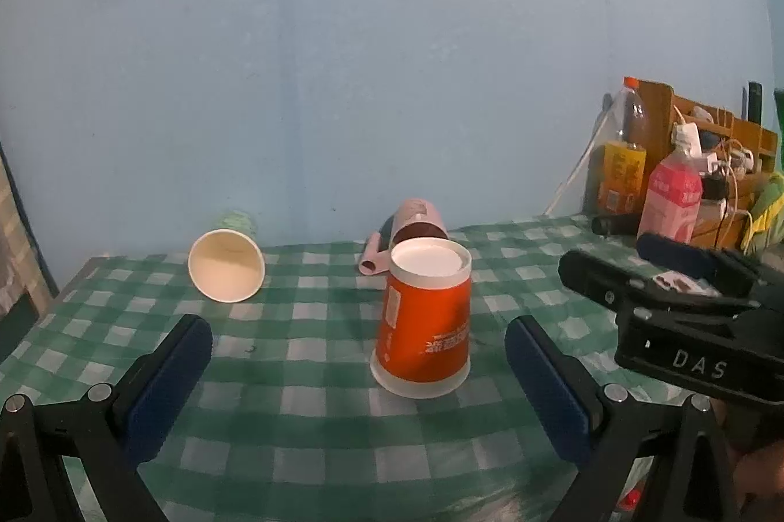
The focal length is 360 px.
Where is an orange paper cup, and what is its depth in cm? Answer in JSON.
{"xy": [426, 327], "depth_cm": 23.9}
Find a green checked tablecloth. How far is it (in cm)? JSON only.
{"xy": [301, 431], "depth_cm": 22.6}
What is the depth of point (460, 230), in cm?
55.1
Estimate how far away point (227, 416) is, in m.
0.233
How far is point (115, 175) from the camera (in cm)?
44.1
